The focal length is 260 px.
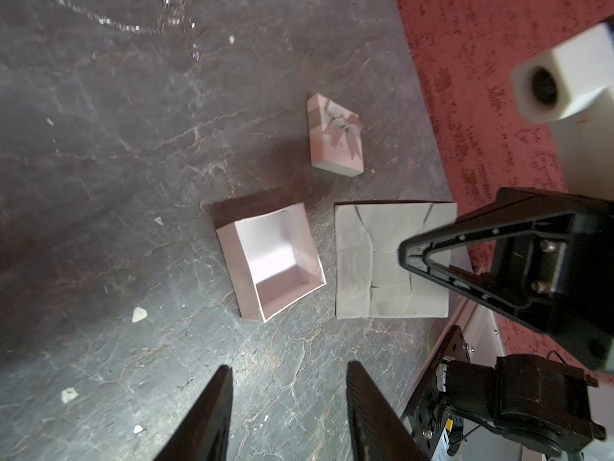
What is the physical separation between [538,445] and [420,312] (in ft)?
0.904

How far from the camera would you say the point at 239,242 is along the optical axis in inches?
7.41

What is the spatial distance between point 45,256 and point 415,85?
61.2 centimetres

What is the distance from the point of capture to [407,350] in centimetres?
36.7

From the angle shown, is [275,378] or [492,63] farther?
[492,63]

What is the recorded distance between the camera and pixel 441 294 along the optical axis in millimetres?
163

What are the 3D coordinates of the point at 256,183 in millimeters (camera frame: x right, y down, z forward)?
(-48, -41, 240)

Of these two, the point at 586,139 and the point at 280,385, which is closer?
the point at 586,139

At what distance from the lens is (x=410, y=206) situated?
15.2cm

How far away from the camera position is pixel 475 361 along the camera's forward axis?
51.0 cm

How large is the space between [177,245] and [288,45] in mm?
251

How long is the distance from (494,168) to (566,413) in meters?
0.410

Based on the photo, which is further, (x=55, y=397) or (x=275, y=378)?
(x=275, y=378)

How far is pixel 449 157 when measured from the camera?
1.960 feet

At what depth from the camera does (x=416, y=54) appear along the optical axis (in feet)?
1.907

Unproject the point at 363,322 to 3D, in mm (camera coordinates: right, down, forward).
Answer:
(66, 102, 314)

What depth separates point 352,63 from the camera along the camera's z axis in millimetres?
388

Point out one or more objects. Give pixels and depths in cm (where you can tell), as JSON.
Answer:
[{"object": "pink jewelry box", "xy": [271, 259], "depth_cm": 23.8}, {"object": "necklace", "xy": [123, 24]}]
